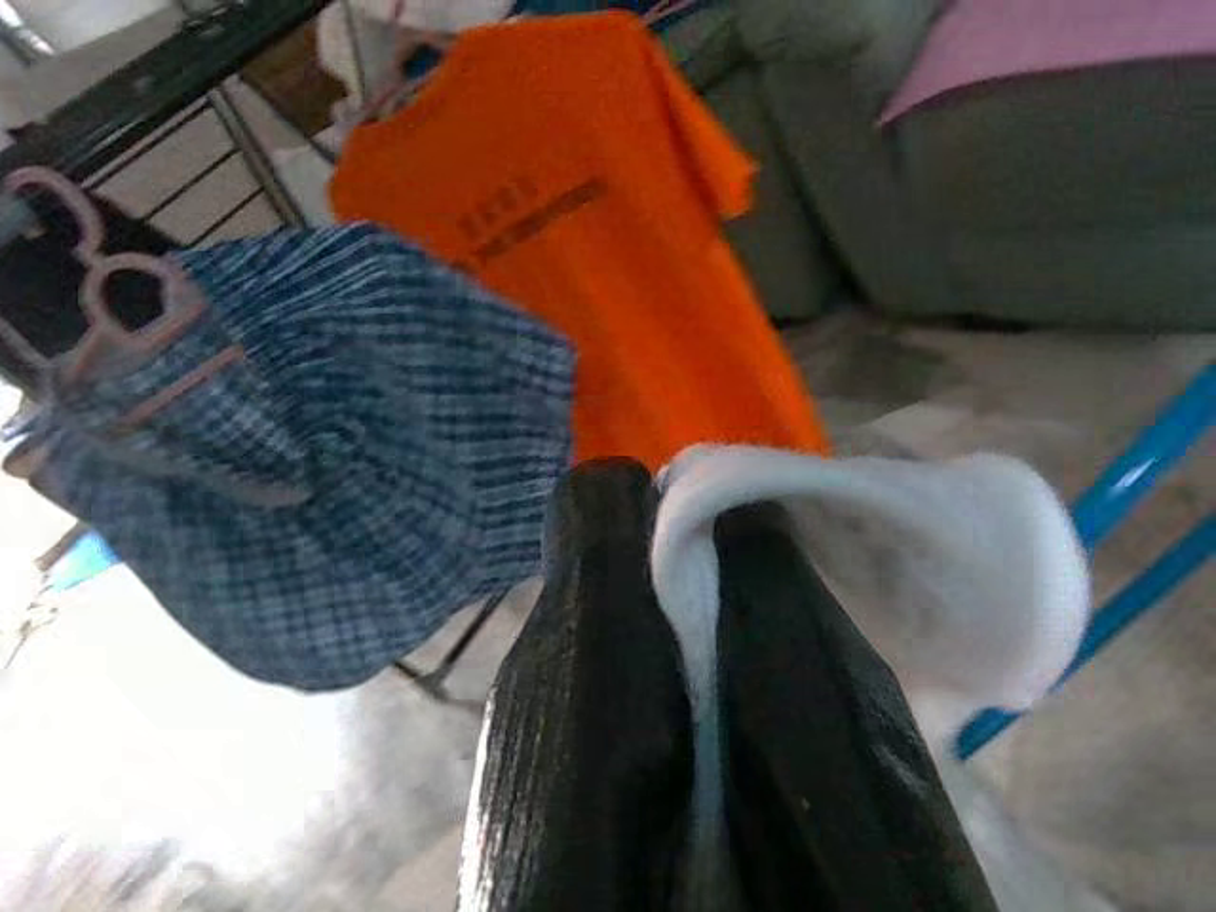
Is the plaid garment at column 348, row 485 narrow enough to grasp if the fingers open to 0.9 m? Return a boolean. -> True
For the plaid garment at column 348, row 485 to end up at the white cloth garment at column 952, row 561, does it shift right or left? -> right
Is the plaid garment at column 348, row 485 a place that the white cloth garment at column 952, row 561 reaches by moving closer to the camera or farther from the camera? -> farther
